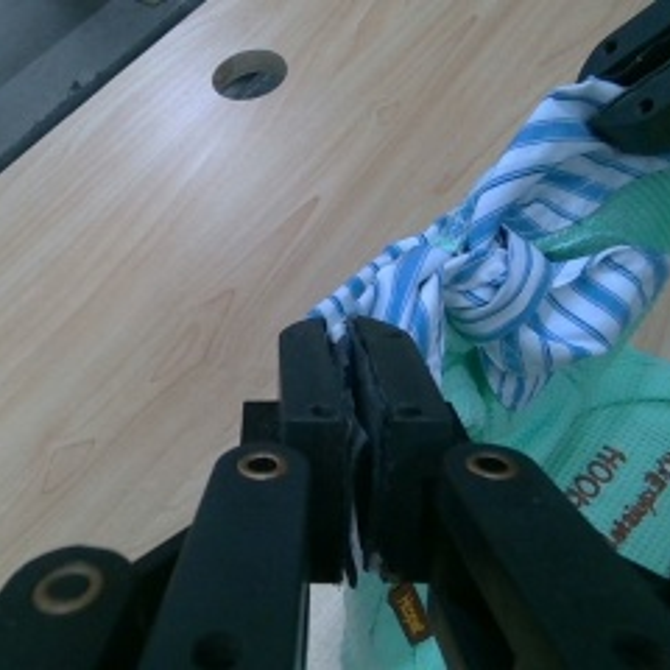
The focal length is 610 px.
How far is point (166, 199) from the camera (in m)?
0.345
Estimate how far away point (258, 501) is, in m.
0.066
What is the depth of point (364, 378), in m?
0.090
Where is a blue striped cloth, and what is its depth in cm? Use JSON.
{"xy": [462, 280], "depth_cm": 11.7}
